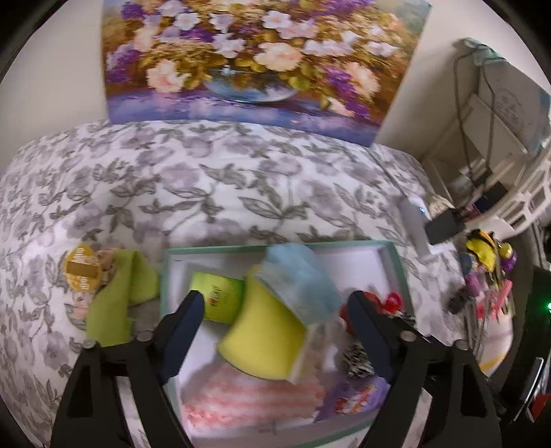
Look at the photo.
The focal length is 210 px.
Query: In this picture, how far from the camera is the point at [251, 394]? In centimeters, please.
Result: 15.0 centimeters
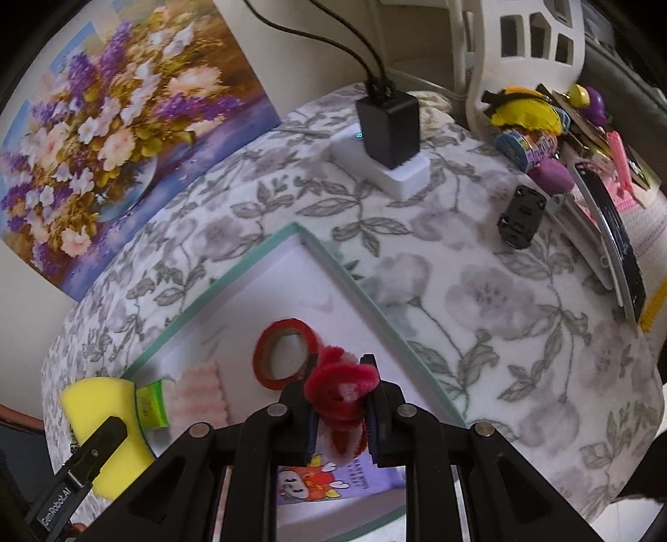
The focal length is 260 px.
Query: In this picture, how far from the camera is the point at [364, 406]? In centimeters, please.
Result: 9.1 centimeters
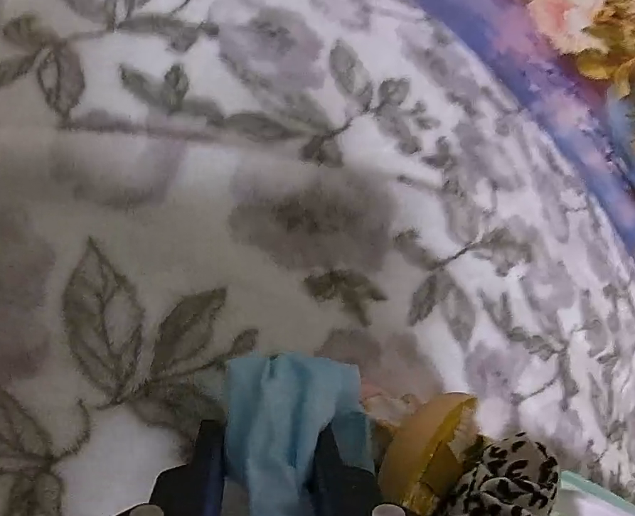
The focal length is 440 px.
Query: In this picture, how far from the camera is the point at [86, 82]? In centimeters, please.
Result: 14.8 centimeters
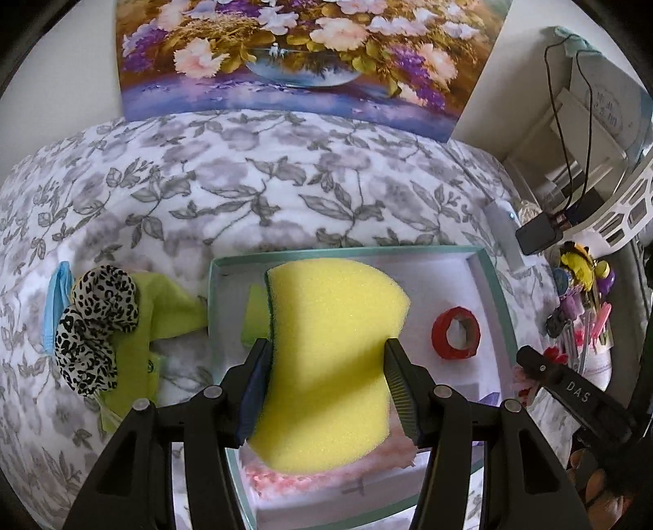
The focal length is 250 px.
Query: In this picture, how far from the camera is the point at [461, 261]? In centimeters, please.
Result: 27.0 centimeters
